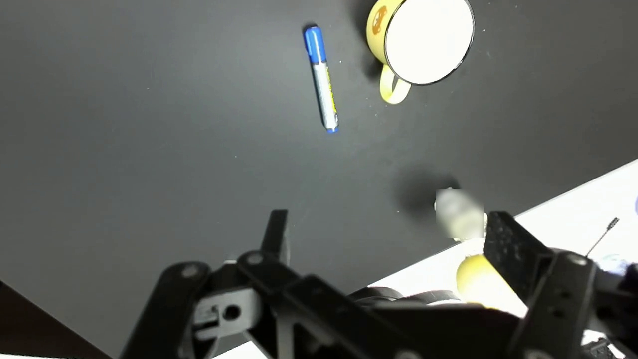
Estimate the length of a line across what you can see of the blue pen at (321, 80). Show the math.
Actual size ~ 13.0 cm
Endpoints: (311, 27), (331, 132)
Size in pixels = sqrt((331 - 311)**2 + (132 - 27)**2) = 107 px
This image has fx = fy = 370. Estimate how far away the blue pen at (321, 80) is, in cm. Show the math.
Depth = focal length * actual size / size in pixels = 370 * 13.0 / 107 = 45.0 cm
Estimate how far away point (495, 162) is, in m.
0.58
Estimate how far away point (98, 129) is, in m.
0.44
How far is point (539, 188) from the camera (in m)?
0.62
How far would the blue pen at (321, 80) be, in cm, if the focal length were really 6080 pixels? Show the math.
Depth = focal length * actual size / size in pixels = 6080 * 13.0 / 107 = 738.7 cm
